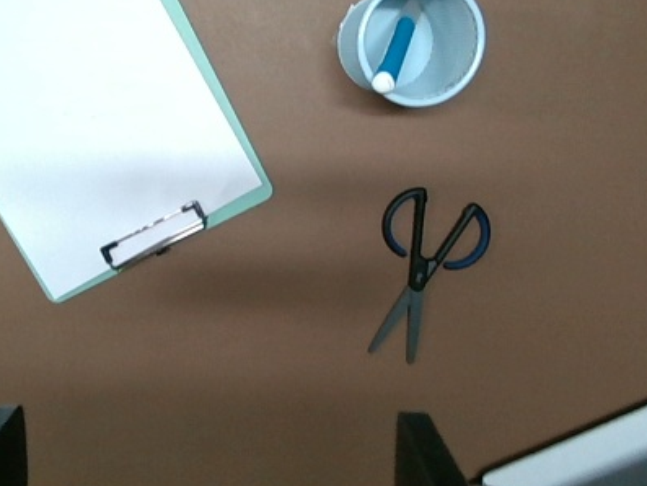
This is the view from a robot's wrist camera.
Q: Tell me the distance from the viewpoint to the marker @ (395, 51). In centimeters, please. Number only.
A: 44.7
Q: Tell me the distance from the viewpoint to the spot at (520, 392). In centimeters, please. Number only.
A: 63.3
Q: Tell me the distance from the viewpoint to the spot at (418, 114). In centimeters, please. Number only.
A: 54.8
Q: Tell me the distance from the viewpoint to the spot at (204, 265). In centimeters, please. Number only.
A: 55.7
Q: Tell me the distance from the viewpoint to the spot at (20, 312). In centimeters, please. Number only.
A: 54.4
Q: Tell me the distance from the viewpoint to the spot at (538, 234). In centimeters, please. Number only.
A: 59.2
